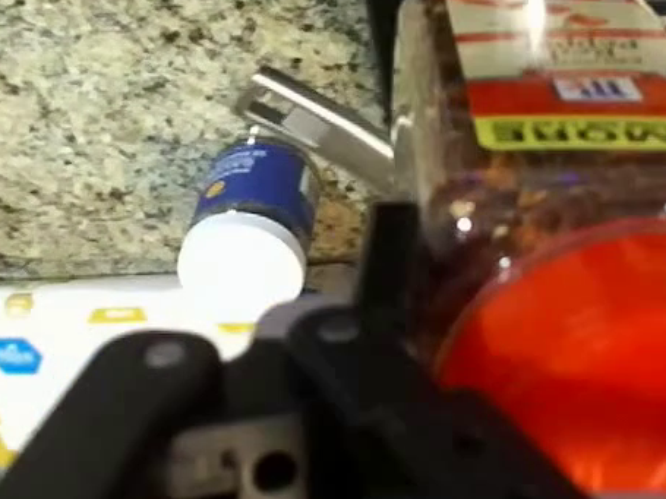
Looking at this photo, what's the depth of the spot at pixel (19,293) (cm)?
About 65.5 centimetres.
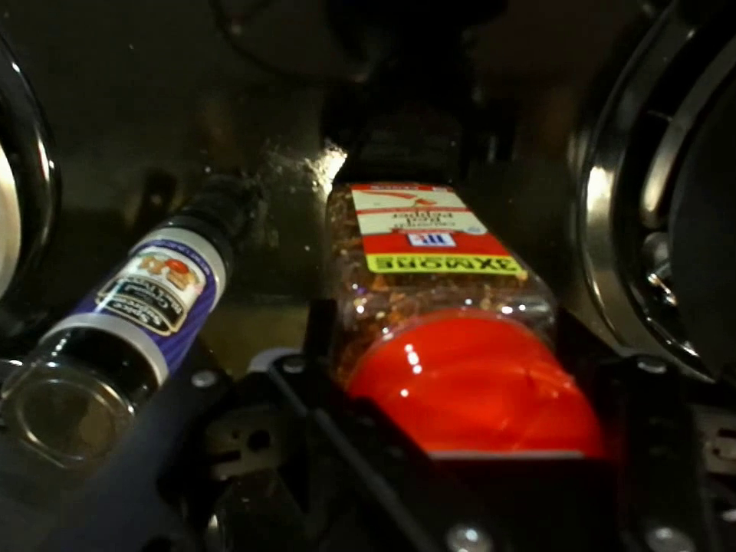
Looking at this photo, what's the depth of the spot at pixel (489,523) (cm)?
About 7.2 centimetres.
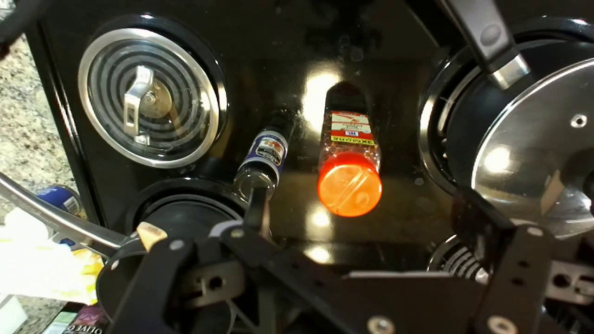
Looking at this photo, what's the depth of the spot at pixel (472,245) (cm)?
About 14.4 centimetres.
